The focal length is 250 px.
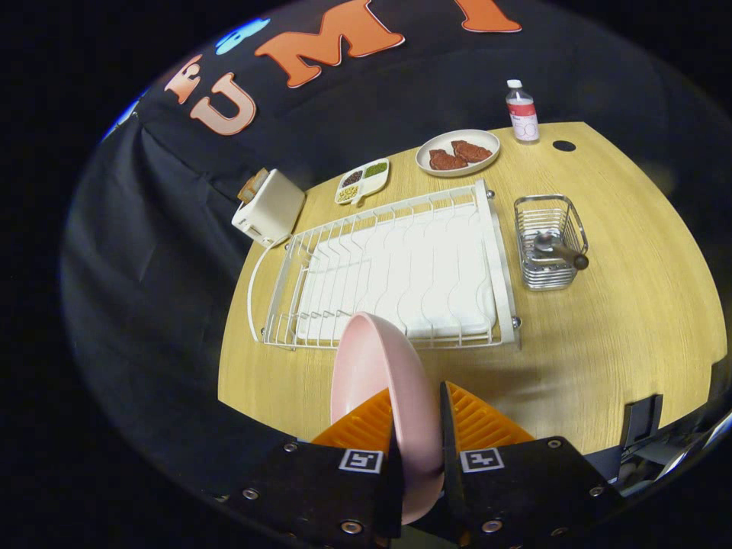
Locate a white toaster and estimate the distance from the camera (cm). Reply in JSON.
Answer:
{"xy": [268, 206], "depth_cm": 57.6}

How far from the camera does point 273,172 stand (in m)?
0.614

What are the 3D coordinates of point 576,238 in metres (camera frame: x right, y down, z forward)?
(0.238, -0.053, 0.210)

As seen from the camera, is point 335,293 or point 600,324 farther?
point 335,293

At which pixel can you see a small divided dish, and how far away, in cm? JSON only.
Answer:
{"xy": [362, 182], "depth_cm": 57.2}

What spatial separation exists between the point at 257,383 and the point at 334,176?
75.3cm

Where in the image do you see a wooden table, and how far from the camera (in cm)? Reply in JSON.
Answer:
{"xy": [627, 320], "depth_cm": 15.7}

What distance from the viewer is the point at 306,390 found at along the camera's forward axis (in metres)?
0.379

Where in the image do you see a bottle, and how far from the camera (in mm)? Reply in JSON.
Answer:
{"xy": [521, 113], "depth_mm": 311}

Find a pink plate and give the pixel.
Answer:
(375,374)

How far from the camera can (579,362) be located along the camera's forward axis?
0.177 metres

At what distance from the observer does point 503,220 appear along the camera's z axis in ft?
1.066

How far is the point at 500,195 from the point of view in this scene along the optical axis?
35.4 cm

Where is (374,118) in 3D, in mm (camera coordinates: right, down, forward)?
(-8, -493, 565)

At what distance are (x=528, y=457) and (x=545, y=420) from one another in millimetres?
213

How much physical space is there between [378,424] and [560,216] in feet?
1.021

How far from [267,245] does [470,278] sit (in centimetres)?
54.0

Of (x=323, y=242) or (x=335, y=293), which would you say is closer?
(x=335, y=293)

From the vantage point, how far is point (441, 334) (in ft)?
0.951

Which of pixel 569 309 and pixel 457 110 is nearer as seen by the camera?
pixel 569 309

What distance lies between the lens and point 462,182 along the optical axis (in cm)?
41.8

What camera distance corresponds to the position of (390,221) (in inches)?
17.28

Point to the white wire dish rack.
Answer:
[390, 274]
